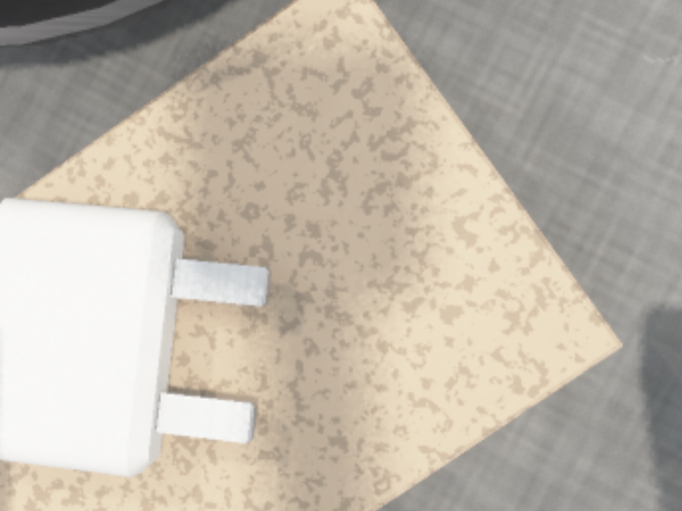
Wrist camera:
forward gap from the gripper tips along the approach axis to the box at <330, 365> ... 2.7 cm
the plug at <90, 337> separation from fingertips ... 5.0 cm
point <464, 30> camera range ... 21.8 cm
